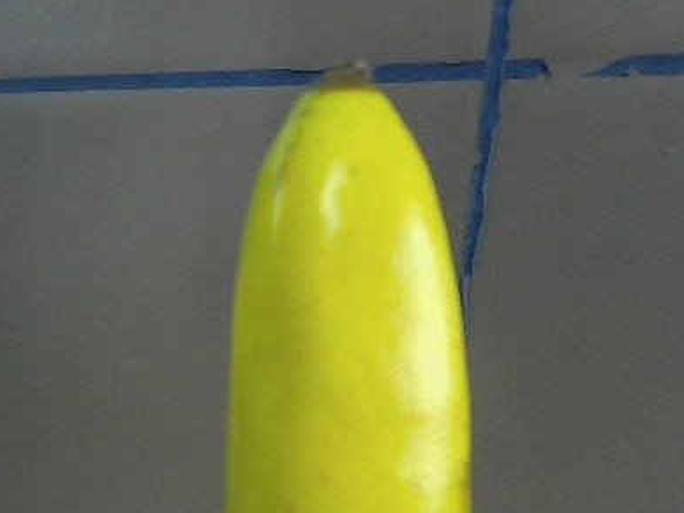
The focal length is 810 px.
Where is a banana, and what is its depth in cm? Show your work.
Location: (348, 506)
Edge pixels: (230, 413), (468, 413)
Span in the image = 468 - 230 = 238 px
True span ≈ 3.5 cm
Depth = focal length * true span / span in the image = 810 * 3.5 / 238 = 11.9 cm
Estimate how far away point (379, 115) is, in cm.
13.0
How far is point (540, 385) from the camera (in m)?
0.376
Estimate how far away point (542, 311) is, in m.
0.379
